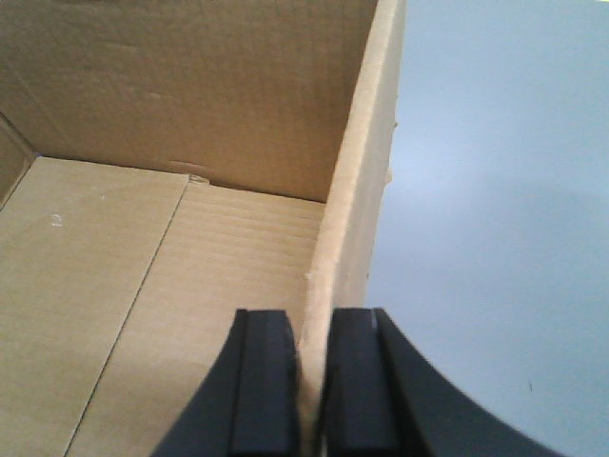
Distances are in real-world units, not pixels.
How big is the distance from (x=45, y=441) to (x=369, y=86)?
28.2 centimetres

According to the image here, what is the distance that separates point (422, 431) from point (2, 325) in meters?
0.34

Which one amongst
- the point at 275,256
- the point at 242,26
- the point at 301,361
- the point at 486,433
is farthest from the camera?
the point at 275,256

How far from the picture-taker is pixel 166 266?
0.34 m

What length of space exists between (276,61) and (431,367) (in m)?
0.20

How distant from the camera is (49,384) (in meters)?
0.30

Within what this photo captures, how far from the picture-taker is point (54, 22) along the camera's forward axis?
255 mm

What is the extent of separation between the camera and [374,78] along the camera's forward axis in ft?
0.41

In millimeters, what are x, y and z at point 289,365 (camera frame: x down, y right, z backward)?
(28, -3, -87)

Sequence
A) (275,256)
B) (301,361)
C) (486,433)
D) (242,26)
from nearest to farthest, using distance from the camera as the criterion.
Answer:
(486,433), (301,361), (242,26), (275,256)

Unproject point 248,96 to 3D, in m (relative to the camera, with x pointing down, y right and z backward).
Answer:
(-0.069, -0.033, -0.279)

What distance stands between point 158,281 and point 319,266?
0.26 m

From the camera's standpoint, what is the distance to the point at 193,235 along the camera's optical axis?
34.7 cm

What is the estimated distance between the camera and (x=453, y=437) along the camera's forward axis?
0.07 metres

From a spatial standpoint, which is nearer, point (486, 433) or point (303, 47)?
point (486, 433)

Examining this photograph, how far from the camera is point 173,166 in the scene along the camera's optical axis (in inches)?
14.09

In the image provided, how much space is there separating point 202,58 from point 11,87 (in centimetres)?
15.7

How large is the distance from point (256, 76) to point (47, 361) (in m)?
0.22

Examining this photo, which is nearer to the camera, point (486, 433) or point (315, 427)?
point (486, 433)

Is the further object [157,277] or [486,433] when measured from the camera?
[157,277]

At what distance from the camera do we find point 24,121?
1.176 ft

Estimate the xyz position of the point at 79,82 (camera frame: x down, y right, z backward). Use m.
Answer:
(-0.084, -0.144, -0.304)

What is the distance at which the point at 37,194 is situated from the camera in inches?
14.40
